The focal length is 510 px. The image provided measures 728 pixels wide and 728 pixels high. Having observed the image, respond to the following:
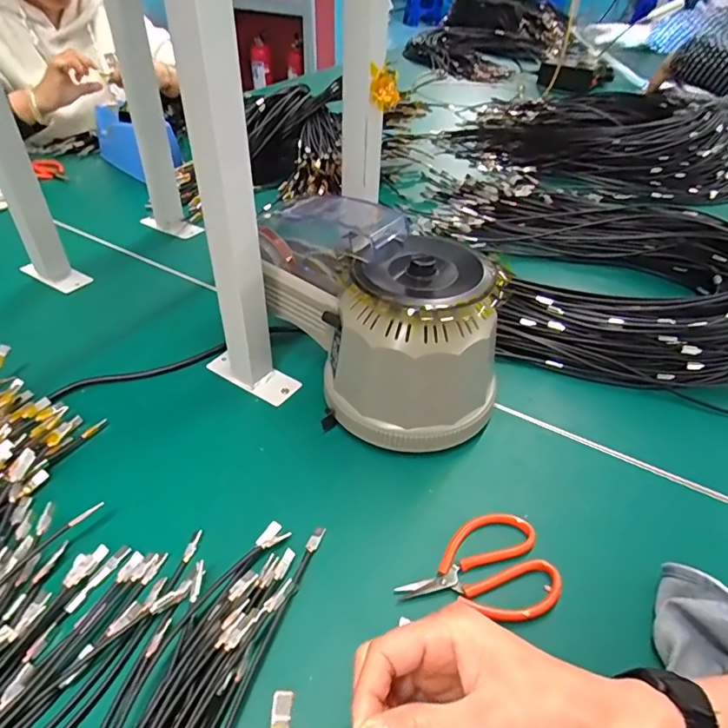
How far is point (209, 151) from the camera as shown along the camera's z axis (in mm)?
362

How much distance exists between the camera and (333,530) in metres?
0.391

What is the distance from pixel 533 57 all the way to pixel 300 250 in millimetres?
1757

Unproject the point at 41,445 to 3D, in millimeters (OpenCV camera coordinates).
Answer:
(-269, 68, 425)

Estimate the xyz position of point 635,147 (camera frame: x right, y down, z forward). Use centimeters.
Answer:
(48.8, -39.0, 91.6)

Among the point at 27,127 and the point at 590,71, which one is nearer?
the point at 27,127

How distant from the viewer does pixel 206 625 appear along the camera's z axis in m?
0.327

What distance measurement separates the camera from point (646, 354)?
51.9 centimetres

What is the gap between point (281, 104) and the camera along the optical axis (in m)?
0.920

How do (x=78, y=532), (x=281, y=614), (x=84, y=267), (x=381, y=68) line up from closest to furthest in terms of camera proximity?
1. (x=281, y=614)
2. (x=78, y=532)
3. (x=381, y=68)
4. (x=84, y=267)

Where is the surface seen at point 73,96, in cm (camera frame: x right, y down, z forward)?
(-52.8, -48.5, 92.6)

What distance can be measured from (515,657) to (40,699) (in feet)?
0.921

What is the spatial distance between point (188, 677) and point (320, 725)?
0.276 ft

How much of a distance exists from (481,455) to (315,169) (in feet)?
1.901

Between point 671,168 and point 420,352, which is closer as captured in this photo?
point 420,352

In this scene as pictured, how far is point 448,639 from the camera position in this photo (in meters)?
0.230

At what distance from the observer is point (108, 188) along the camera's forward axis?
0.916m

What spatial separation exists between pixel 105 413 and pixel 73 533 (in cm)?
12.6

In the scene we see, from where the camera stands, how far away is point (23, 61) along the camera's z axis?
972mm

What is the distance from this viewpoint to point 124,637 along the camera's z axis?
0.330 meters

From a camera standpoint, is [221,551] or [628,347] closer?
[221,551]

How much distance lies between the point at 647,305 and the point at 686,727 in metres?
0.423

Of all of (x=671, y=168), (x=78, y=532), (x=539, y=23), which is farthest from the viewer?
(x=539, y=23)
